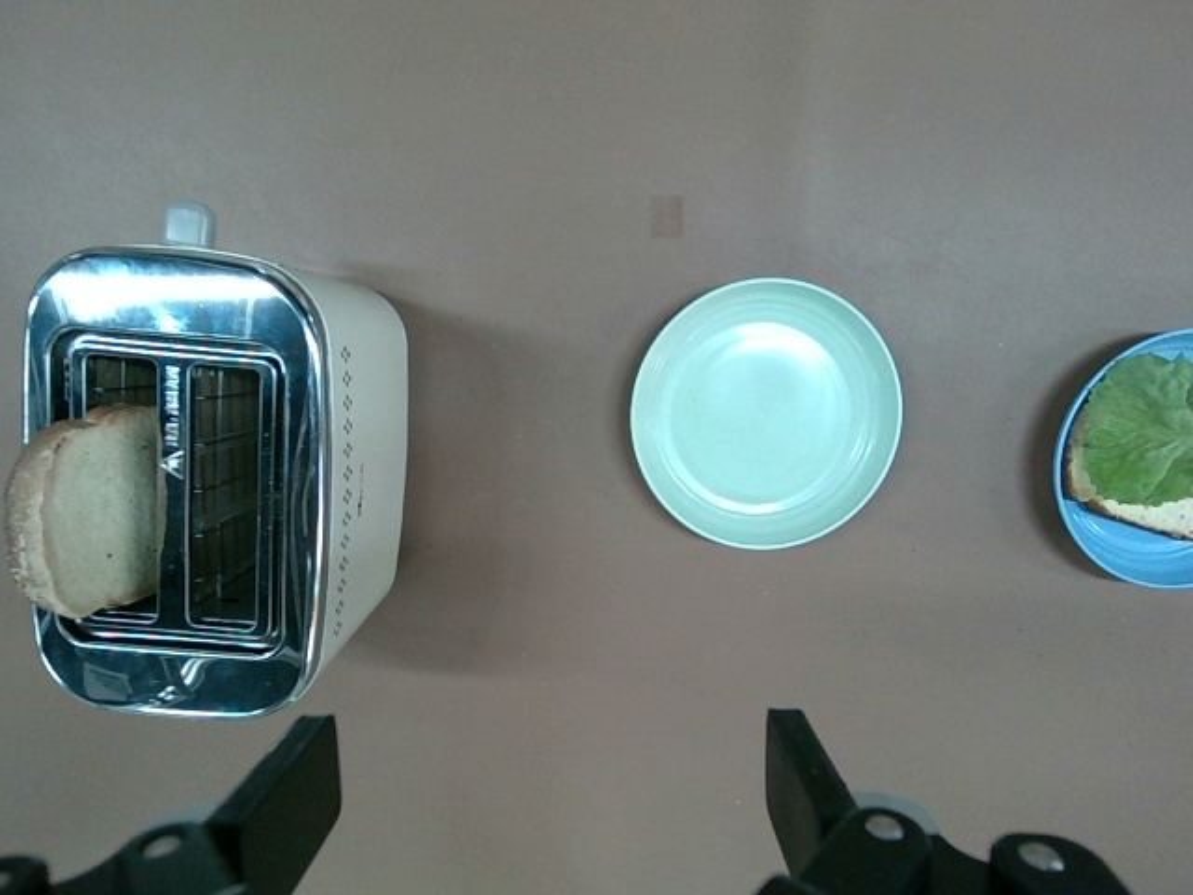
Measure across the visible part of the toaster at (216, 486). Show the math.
True size ≈ 24.5 cm
Edge pixels: (216, 250), (216, 715)
Size in pixels = 715 − 250 = 465 px
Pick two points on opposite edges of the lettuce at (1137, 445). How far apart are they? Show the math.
True size ≈ 10.6 cm
Edge pixels: (1137, 357), (1137, 502)
Size in pixels = 502 − 357 = 145 px
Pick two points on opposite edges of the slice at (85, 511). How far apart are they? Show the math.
True size ≈ 9.7 cm
Edge pixels: (79, 419), (92, 613)
Size in pixels = √((92 − 79)² + (613 − 419)²) = 194 px
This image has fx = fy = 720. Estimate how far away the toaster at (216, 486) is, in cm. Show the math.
Distance from the camera = focal length × true size ÷ size in pixels = 720 × 24.5 ÷ 465 = 37.9 cm
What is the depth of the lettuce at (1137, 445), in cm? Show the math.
Distance from the camera = focal length × true size ÷ size in pixels = 720 × 10.6 ÷ 145 = 52.6 cm
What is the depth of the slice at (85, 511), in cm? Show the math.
Distance from the camera = focal length × true size ÷ size in pixels = 720 × 9.7 ÷ 194 = 36.0 cm
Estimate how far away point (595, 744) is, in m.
0.589
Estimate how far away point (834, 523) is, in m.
0.540
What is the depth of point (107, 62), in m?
0.504
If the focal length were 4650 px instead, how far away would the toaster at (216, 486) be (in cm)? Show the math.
Distance from the camera = focal length × true size ÷ size in pixels = 4650 × 24.5 ÷ 465 = 245.0 cm
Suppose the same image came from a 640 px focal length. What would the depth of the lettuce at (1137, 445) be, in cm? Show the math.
Distance from the camera = focal length × true size ÷ size in pixels = 640 × 10.6 ÷ 145 = 46.8 cm
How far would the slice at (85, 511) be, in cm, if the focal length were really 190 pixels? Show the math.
Distance from the camera = focal length × true size ÷ size in pixels = 190 × 9.7 ÷ 194 = 9.5 cm
